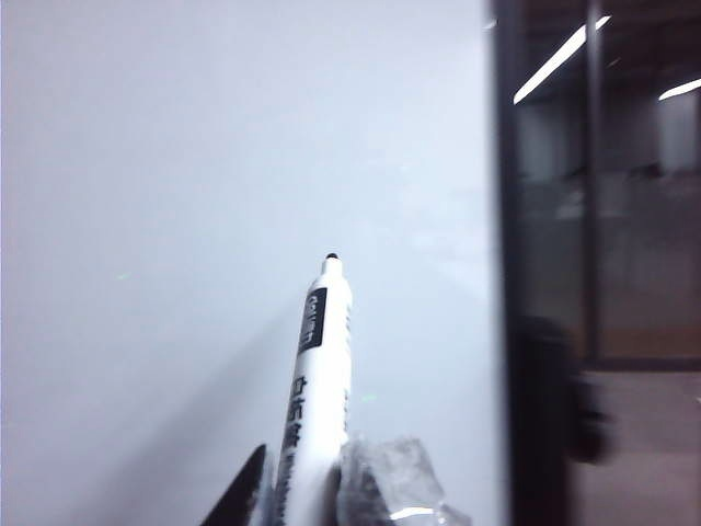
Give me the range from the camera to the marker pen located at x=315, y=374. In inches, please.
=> 4.8
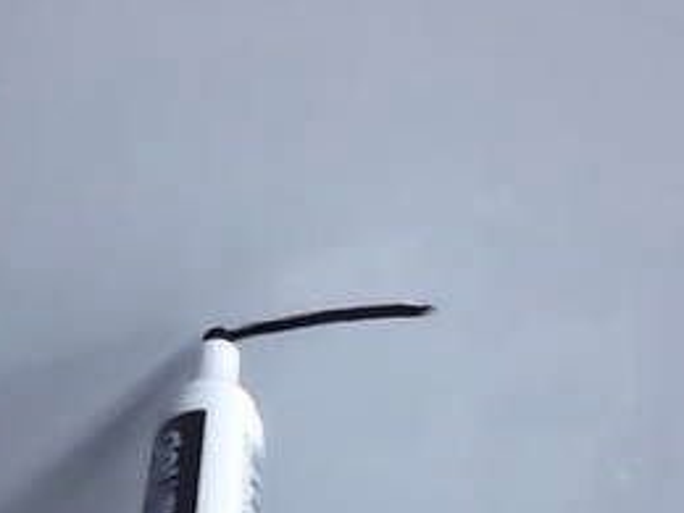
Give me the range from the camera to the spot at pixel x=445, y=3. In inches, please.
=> 7.0
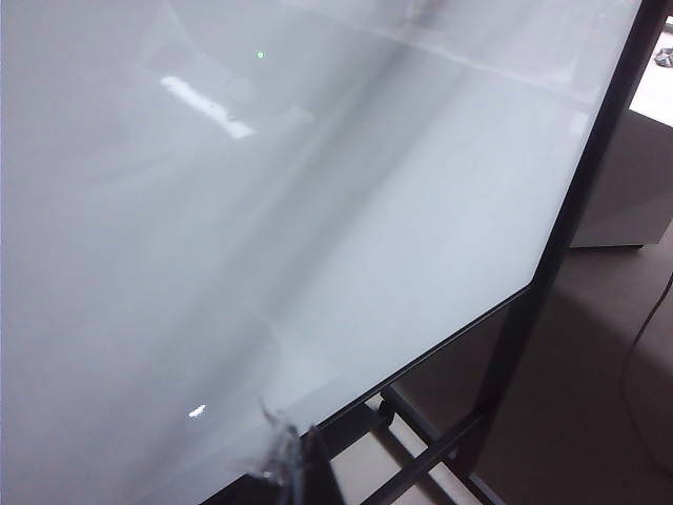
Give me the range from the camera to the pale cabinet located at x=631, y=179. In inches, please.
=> 61.1
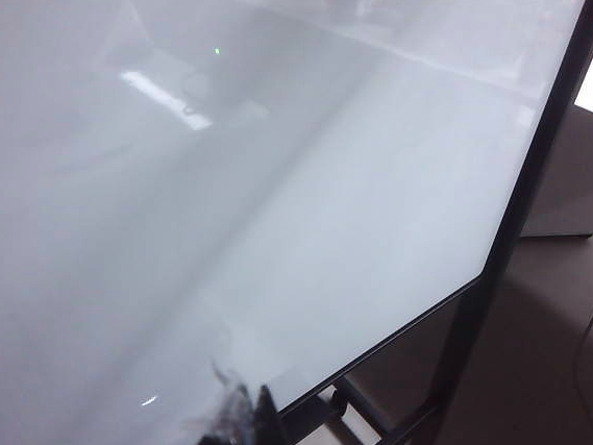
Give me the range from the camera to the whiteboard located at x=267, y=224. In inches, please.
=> 14.1
